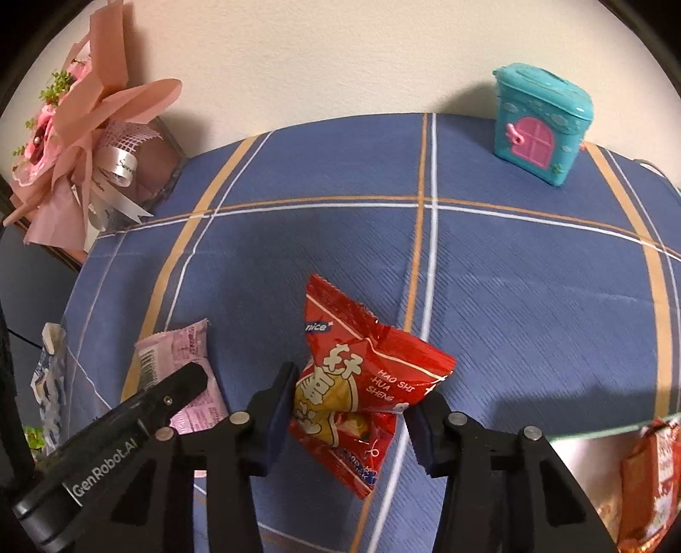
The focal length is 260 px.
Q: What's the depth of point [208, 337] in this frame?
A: 167 millimetres
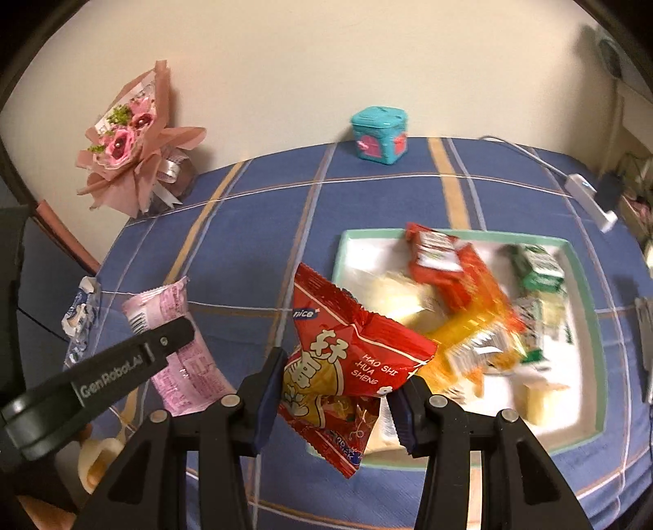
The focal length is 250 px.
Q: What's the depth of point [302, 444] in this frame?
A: 196 millimetres
